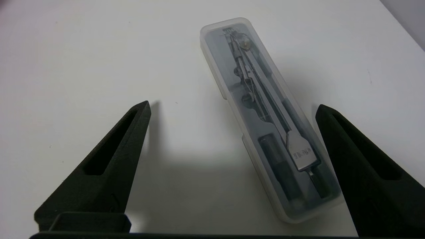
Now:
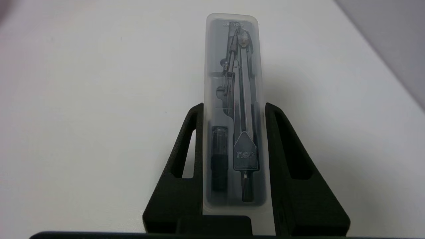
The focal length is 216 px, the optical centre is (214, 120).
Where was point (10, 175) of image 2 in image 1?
[5, 166]
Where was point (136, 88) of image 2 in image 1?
[144, 75]
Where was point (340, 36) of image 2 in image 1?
[371, 22]
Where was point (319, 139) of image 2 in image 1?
hidden
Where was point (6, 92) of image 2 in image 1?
[5, 77]
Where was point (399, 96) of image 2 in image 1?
out of view
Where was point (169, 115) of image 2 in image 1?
[179, 105]
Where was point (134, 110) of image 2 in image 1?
[141, 99]
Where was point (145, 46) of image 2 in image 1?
[155, 31]
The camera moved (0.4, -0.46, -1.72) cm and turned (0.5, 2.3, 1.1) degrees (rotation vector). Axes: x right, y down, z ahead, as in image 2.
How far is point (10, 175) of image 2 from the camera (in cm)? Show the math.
Match in image 1: (5, 166)
Lens distortion: small
Without the rotation = (5, 166) rotated by (-0.5, -2.3, -1.1) degrees = (-12, 174)
Parallax in x = -12 - 10 = -22 px
Pixels from centre = -12 - 214 = -226 px
Depth = (focal length · move right - pixels from centre · move ahead) / parallax = (216 · 0.4 - (-226) · (-1.72)) / (-22) = (86.4 - 388.72) / (-22) = -302.32 / (-22) = 13.7 cm
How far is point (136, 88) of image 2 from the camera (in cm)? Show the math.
Match in image 1: (144, 75)
Lens distortion: small
Without the rotation = (144, 75) rotated by (-0.5, -2.3, -1.1) degrees = (134, 78)
Parallax in y = 78 - 88 = -10 px
Pixels from centre = 78 - 120 = -42 px
Depth = (focal length · move down - pixels from centre · move ahead) / parallax = (216 · (-0.46) - (-42) · (-1.72)) / (-10) = (-99.36 - 72.24) / (-10) = -171.6 / (-10) = 17.2 cm
